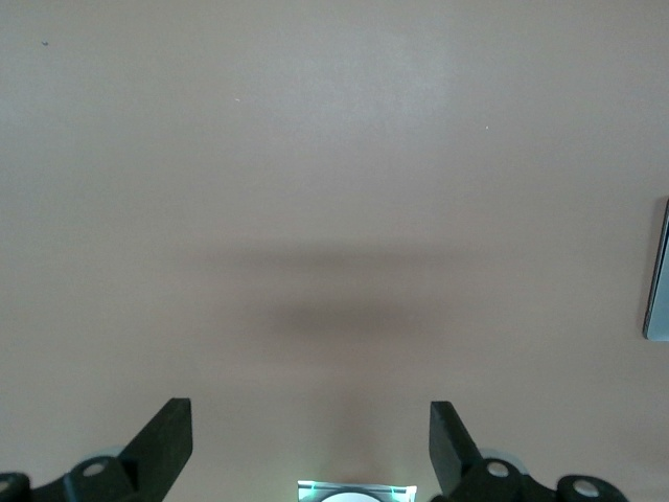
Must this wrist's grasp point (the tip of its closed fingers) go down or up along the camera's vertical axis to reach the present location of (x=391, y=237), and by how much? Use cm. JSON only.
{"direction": "up", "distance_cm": 8.7}

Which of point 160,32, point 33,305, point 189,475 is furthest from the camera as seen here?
point 189,475

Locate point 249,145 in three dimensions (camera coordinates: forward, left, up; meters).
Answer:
(0.546, 0.119, 0.148)

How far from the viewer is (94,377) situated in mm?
638

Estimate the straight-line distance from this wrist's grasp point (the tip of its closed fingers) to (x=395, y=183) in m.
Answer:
0.427

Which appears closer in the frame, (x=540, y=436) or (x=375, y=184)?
(x=375, y=184)

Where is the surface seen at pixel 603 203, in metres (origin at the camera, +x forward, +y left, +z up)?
(0.546, -0.362, 0.071)

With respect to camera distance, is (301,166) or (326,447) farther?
(326,447)

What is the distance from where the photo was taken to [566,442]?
63.3 centimetres

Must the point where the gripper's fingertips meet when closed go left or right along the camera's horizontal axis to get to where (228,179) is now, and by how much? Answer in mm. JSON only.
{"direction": "left", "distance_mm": 140}

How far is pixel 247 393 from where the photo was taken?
0.635 metres

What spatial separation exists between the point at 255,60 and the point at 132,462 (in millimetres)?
515

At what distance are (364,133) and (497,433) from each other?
50.2cm

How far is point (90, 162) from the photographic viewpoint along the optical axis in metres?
0.559

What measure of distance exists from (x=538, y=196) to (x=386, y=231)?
21.2 cm

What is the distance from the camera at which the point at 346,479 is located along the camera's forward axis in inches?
26.19

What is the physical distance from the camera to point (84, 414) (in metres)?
0.656

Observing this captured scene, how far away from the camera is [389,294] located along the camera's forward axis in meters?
0.587

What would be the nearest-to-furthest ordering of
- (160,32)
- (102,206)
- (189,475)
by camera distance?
(160,32), (102,206), (189,475)

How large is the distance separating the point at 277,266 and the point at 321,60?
11.10 inches

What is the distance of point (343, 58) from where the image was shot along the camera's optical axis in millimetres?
516

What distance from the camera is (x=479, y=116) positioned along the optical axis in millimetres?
527

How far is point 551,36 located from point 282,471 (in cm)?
74.4

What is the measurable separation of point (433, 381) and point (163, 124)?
0.535 meters

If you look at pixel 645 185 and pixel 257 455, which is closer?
pixel 645 185

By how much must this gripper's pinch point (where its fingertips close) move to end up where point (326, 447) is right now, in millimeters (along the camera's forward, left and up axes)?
(488, 8, -247)

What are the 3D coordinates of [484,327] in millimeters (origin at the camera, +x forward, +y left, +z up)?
(594, -216, -106)
